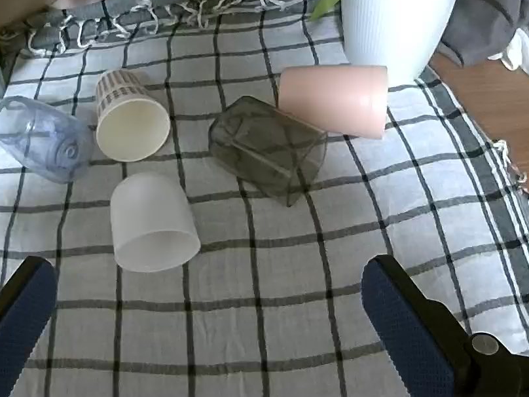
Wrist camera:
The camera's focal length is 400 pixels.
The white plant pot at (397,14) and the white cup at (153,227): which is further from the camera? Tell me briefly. The more distant is the white plant pot.
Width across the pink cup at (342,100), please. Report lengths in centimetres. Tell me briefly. About 6.5 cm across.
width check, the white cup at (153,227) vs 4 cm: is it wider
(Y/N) Y.
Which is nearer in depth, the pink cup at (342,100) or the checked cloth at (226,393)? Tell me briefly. The checked cloth.
